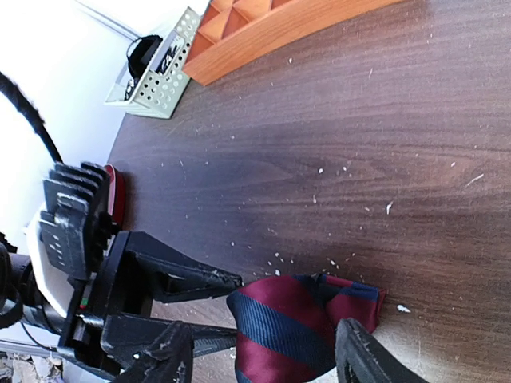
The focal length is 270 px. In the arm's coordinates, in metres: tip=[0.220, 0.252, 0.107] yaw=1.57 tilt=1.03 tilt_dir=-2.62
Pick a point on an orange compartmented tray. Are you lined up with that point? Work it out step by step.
Orange compartmented tray: at (240, 31)
Where the gripper would land if lowered vertically: (322, 325)
Gap right in the image ≈ -0.065 m
Gap up in the image ≈ 0.308 m
Image right, in the arm's axes = (cos(yaw), sin(yaw)) = (cos(1.57), sin(1.57)) = (0.001, 1.000)
Image up, in the arm's axes = (-sin(yaw), cos(yaw)) = (-1.000, 0.001)
Move = gap right × image right + gap up × image up = -0.065 × (0.001, 1.000) + 0.308 × (-1.000, 0.001) = (-0.308, -0.065) m
Target = tip + move = (0.220, 0.252) + (-0.308, -0.065) = (-0.088, 0.187) m
Distance to move = √((-0.308)² + (-0.065)²) = 0.315 m
Lined up (within 0.02 m)? 0.315 ≥ 0.02, so no
